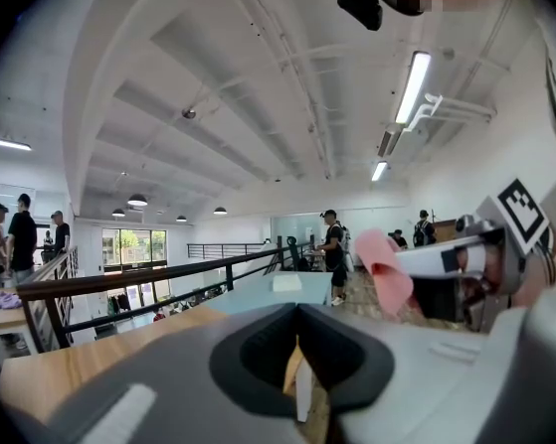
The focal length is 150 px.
<question>What depth would a depth sensor at the camera report for point (330, 139)? Reply in plain English.</question>
<answer>Its depth is about 11.1 feet.</answer>
<question>What depth would a depth sensor at the camera report for point (259, 97)? Reply in plain English.</question>
<answer>Its depth is about 8.1 feet.</answer>
<question>What depth would a depth sensor at the camera report for point (181, 229)? Reply in plain English.</question>
<answer>Its depth is about 24.6 feet.</answer>
<question>What depth would a depth sensor at the camera report for point (402, 213)? Reply in plain English.</question>
<answer>Its depth is about 15.3 feet.</answer>
<question>What depth would a depth sensor at the camera report for point (194, 284)? Reply in plain English.</question>
<answer>Its depth is about 24.5 feet.</answer>
<question>What depth would a depth sensor at the camera report for point (222, 162)? Reply in plain English.</question>
<answer>Its depth is about 16.5 feet.</answer>
